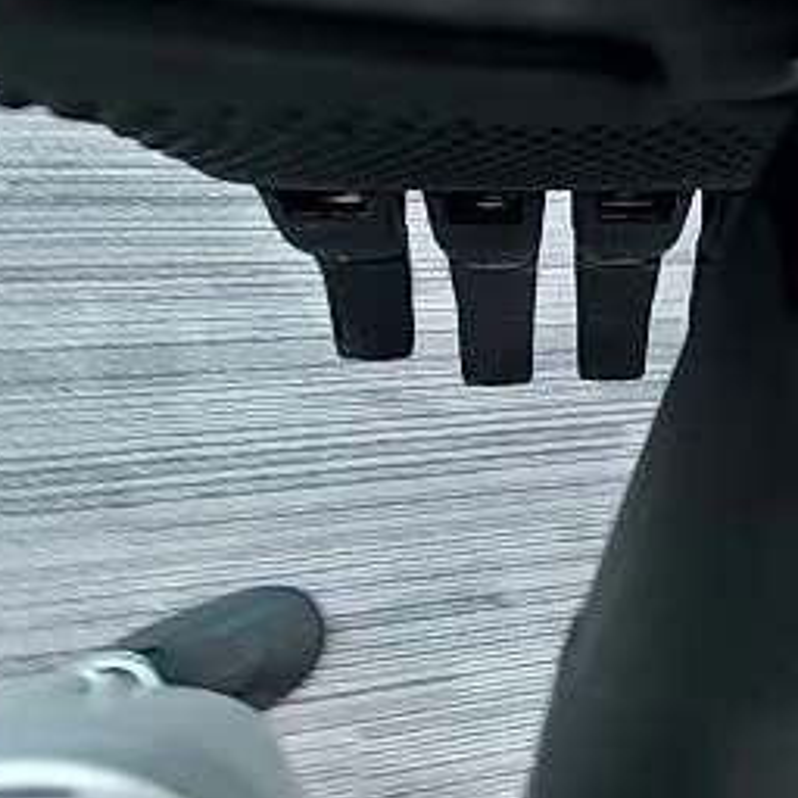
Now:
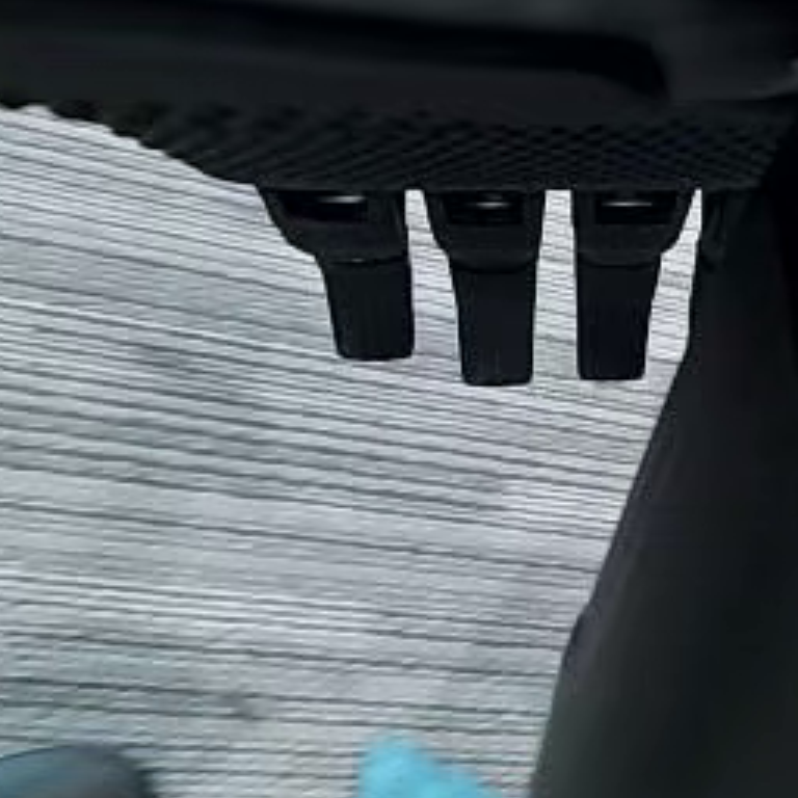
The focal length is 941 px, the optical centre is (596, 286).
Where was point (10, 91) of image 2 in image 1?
on the gripper
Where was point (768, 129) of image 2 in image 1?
on the gripper
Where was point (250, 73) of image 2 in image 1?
on the gripper
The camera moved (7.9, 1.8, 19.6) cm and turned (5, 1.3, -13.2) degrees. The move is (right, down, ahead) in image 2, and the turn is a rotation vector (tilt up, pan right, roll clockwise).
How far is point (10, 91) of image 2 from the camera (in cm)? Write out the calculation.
Match in image 1: it moves with the camera, so can't triangulate
Depth ≈ 7.1 cm
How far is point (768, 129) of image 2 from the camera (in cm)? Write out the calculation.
Match in image 1: it moves with the camera, so can't triangulate
Depth ≈ 8.1 cm
